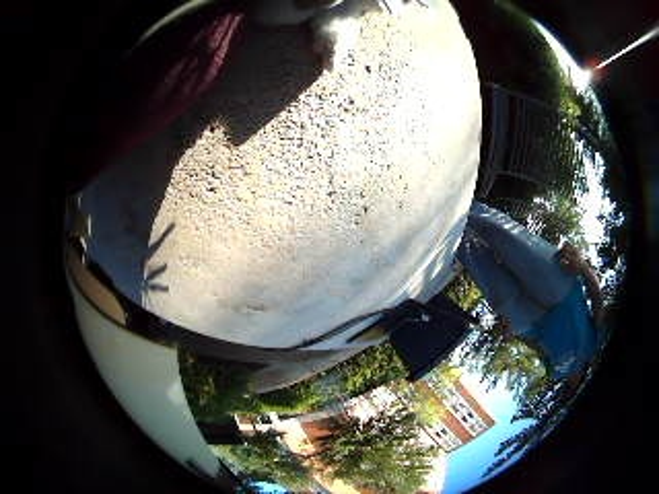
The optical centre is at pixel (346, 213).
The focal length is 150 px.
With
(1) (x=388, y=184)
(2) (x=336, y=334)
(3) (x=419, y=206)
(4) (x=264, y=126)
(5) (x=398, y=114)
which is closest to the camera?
(4) (x=264, y=126)

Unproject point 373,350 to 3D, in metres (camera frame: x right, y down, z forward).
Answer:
(0.803, 3.308, 3.455)

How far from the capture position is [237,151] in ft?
0.25

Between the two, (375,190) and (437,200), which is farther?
(437,200)

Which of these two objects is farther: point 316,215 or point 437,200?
point 437,200

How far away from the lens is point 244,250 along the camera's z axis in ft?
0.37

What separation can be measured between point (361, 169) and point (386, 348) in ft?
15.62

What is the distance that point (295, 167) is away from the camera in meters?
0.10

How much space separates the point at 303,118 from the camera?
3.30 inches

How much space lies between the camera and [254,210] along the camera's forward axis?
102 mm

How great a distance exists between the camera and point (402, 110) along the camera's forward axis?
11.1 cm

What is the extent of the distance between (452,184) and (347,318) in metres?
0.32

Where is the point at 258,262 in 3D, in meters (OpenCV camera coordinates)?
(-0.077, 0.031, 0.127)

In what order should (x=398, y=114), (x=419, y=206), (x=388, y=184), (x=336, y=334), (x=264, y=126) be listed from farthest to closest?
(x=336, y=334) → (x=419, y=206) → (x=388, y=184) → (x=398, y=114) → (x=264, y=126)

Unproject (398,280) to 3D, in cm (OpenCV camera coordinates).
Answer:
(11.5, 11.1, 30.8)

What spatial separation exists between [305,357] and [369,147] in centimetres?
257.5

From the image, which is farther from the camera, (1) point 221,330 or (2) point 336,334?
(2) point 336,334

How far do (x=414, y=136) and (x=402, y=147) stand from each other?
0.066 feet

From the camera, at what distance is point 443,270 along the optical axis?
54.6cm

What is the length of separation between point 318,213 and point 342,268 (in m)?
0.09

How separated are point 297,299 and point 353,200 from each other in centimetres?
14.2

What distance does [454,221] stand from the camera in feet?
1.02

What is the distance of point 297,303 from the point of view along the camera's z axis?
0.621 ft
